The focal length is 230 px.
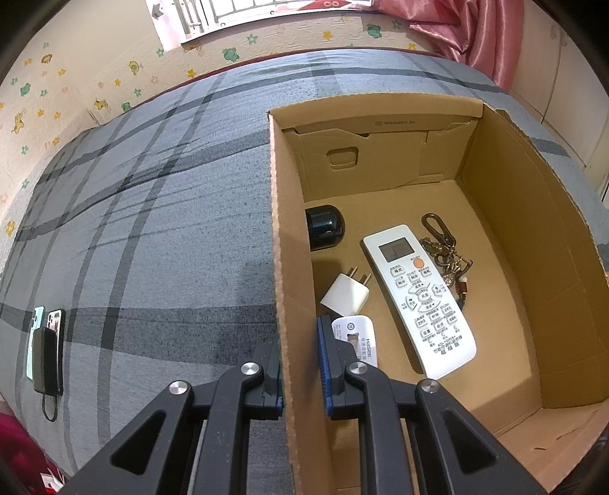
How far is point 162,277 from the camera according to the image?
0.764ft

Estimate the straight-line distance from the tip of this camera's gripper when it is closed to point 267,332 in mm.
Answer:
69

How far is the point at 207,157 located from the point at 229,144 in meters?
0.04

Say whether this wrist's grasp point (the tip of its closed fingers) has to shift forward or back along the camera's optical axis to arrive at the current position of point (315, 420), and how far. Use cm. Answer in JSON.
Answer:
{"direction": "back", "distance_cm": 4.2}

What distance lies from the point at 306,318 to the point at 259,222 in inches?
6.48

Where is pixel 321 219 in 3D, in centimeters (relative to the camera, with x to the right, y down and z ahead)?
(1.8, -3.8, 20.1)

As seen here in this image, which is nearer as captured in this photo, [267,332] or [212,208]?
[267,332]

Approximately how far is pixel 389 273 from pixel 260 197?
17.0cm

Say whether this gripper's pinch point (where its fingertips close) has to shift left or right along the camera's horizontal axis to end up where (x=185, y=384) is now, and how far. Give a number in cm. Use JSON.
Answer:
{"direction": "left", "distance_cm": 3.9}

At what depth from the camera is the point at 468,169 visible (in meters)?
0.21

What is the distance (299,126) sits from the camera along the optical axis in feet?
0.57

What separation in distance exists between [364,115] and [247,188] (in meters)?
0.17

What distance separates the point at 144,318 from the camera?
0.688ft

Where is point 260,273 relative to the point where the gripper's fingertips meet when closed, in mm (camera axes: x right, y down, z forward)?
(-37, -26, 88)

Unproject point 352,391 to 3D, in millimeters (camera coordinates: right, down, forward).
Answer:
(18, 44, 70)

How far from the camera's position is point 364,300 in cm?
17.2

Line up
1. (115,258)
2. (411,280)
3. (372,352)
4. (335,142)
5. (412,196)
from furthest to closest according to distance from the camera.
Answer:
(115,258) > (412,196) > (335,142) > (411,280) > (372,352)

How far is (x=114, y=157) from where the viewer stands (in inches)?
17.51

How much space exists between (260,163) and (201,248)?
0.466 ft

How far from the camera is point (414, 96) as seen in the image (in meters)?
0.15

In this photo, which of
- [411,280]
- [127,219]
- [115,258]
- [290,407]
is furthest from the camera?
[127,219]

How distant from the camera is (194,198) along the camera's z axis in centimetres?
28.9

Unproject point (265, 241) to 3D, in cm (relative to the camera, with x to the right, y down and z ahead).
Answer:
(-3.6, -2.2, 23.5)

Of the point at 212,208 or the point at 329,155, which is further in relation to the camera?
the point at 212,208

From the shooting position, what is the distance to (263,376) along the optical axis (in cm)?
7.6

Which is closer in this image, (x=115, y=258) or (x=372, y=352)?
(x=372, y=352)

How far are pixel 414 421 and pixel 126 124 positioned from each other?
0.99 m
